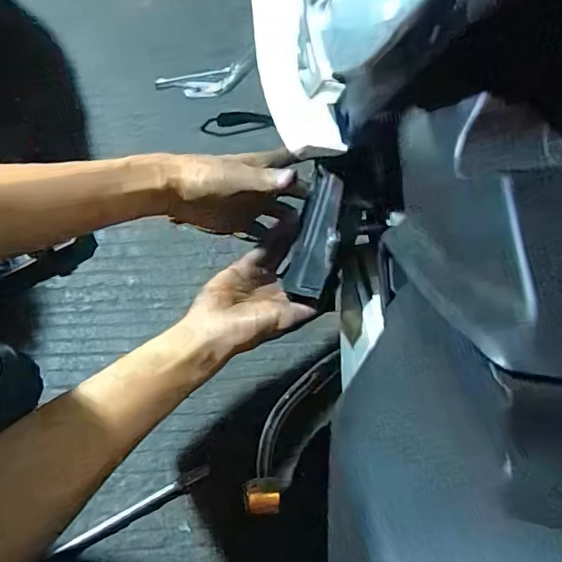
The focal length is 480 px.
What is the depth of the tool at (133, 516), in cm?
54.1
